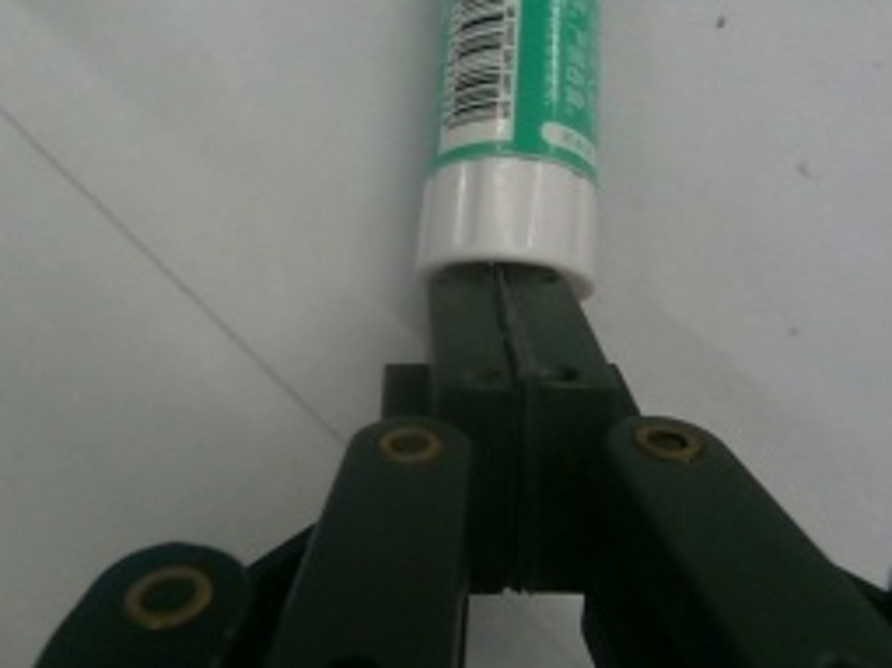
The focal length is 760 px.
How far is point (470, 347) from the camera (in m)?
0.08
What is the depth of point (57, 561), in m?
0.11
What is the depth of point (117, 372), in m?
0.12
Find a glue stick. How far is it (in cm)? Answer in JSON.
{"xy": [512, 180], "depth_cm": 10.1}
